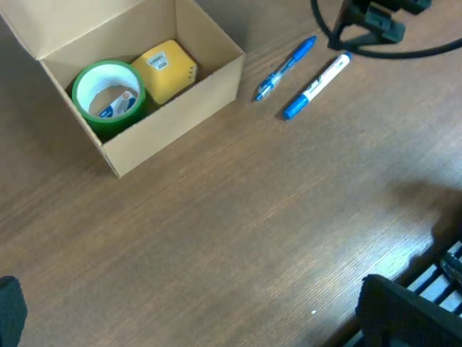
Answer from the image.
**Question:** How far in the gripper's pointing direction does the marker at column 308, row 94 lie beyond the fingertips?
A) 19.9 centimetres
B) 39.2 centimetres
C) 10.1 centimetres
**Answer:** B

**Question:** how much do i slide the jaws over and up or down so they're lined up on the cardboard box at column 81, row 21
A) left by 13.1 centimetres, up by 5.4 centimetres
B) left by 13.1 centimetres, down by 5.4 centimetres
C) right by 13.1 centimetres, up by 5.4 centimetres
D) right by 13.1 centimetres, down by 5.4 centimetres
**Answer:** A

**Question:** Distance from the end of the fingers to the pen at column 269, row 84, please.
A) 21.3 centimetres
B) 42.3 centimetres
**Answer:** B

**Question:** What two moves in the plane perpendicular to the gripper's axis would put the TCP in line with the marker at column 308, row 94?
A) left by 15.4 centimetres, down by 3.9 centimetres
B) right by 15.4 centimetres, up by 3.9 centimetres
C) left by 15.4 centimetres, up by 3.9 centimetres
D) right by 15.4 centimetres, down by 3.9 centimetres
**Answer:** D

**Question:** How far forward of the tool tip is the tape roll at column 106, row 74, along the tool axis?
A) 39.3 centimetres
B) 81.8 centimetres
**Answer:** A

